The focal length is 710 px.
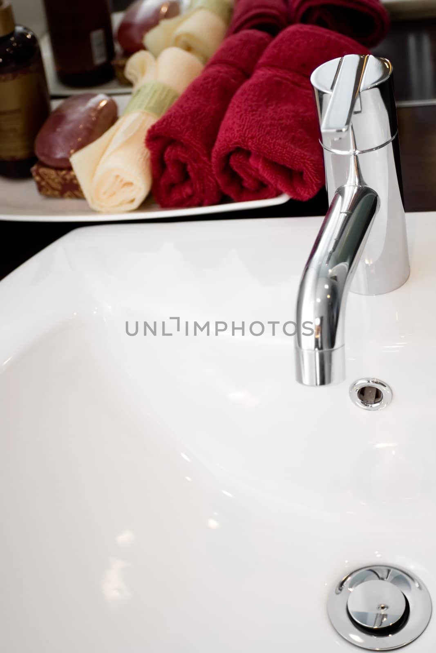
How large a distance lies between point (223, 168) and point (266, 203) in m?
0.05

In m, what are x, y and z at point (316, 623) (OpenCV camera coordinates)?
(0.06, 0.19, 0.45)

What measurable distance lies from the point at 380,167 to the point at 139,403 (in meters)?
0.25

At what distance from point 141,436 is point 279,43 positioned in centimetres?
41

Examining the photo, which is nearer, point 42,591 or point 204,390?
point 42,591

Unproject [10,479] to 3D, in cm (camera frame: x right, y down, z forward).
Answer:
(-14, 10, 47)

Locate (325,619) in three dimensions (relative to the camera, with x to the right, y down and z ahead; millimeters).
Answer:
(70, 191, 459)

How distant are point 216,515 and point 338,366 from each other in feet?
0.64

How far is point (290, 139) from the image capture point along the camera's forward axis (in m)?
0.58

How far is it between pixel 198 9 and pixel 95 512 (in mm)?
626

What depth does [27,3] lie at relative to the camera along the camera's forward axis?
36.9 inches

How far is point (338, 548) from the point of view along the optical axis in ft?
1.61

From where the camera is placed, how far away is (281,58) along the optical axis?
0.67 metres

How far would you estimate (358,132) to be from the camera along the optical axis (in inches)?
16.8

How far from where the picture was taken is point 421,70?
0.80 metres

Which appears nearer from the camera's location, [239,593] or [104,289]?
[239,593]

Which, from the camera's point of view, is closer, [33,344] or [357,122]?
[357,122]

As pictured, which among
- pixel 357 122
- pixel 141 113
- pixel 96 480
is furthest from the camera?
pixel 141 113

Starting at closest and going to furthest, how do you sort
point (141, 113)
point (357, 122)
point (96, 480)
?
1. point (357, 122)
2. point (96, 480)
3. point (141, 113)

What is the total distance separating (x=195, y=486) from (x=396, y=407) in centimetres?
15

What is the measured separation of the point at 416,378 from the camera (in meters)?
0.48

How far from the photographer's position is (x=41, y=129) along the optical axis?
0.71 metres

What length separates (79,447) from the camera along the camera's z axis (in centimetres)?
51
